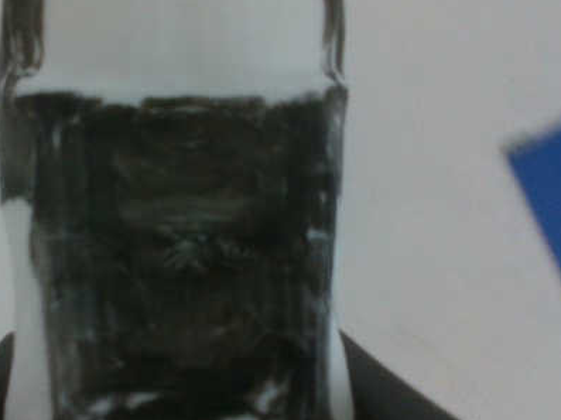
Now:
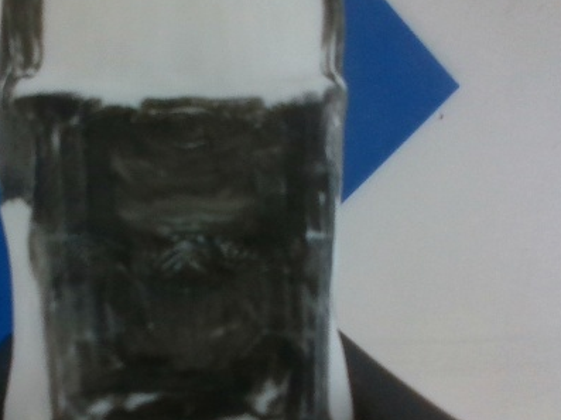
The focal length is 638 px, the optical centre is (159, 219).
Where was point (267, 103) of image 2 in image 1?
moved
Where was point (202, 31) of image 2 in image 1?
moved
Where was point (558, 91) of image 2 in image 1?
out of view
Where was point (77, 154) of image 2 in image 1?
moved
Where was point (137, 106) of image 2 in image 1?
moved
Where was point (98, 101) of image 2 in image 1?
moved
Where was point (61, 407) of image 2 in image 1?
on the gripper
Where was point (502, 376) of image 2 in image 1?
out of view
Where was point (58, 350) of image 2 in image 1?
on the gripper
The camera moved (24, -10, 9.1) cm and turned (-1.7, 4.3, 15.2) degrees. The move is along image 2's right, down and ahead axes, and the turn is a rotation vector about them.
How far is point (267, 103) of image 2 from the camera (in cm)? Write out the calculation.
In image 1: it moved, so can't triangulate
Estimated depth ≈ 7.7 cm
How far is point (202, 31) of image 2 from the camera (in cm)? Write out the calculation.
In image 1: it moved, so can't triangulate
Estimated depth ≈ 7.7 cm
